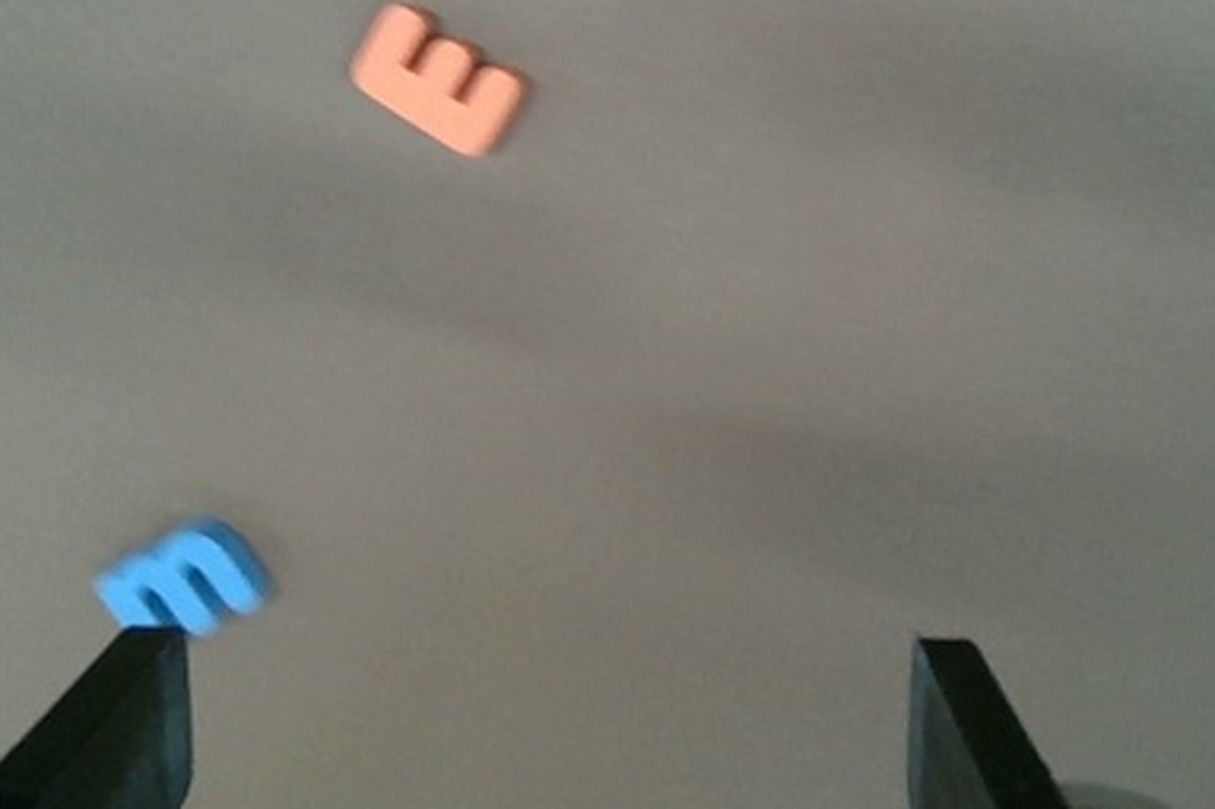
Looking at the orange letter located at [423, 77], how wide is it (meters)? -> The orange letter located at [423, 77]: about 0.020 m.
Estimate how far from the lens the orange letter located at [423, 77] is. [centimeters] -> I'd estimate 25.7 cm.
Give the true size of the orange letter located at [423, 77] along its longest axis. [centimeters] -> About 3.4 cm, I think.
